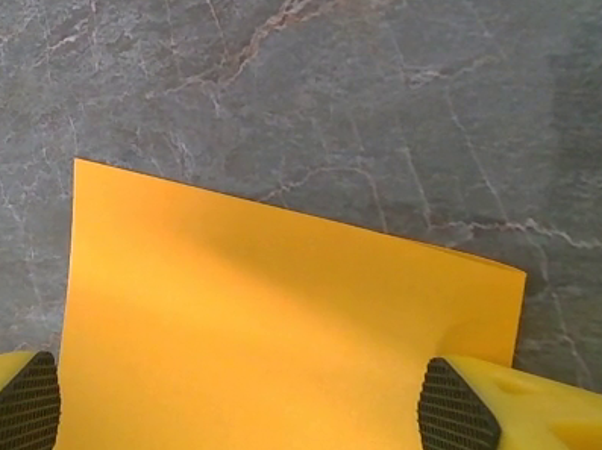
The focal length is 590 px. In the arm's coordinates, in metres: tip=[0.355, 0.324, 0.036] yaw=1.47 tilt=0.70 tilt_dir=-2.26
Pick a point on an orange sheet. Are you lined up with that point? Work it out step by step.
Orange sheet: pixel (249, 343)
Going straight down, the gripper lands at: (294, 345)
Gap right in the picture ≈ -0.010 m
Gap up in the picture ≈ -0.002 m
Picture right, in the arm's axes = (cos(yaw), sin(yaw)) = (cos(1.47), sin(1.47)) = (0.101, 0.995)
Picture up, in the arm's axes = (-sin(yaw), cos(yaw)) = (-0.995, 0.101)
Move = gap right × picture right + gap up × picture up = -0.010 × (0.101, 0.995) + (-0.002) × (-0.995, 0.101) = (0.001, -0.010) m
New position = tip + move = (0.355, 0.324) + (0.001, -0.010) = (0.356, 0.314) m
Length of the move = √(0.001² + (-0.010)²) = 0.010 m
Lined up (within 0.02 m)? 0.010 < 0.02, so yes
